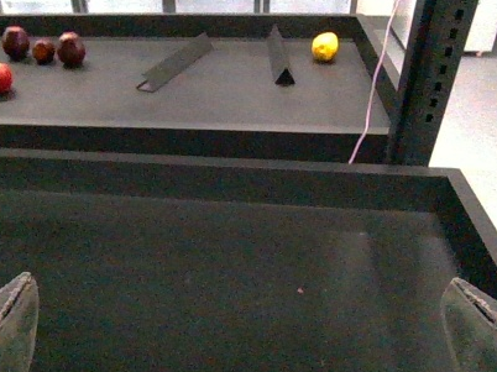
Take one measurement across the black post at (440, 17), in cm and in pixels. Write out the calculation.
Real size ≈ 7.4 cm
Opposite edges: (416, 10), (470, 27)
Apparent size = √((470 - 416)² + (27 - 10)²) = 57 px
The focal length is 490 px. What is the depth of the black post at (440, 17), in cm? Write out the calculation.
Distance = focal length · real size / apparent size = 490 · 7.4 / 57 = 63.6 cm
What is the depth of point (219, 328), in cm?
59.9
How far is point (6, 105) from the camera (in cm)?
115.4
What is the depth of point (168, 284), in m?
0.663
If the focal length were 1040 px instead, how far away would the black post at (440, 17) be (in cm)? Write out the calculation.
Distance = focal length · real size / apparent size = 1040 · 7.4 / 57 = 135.0 cm
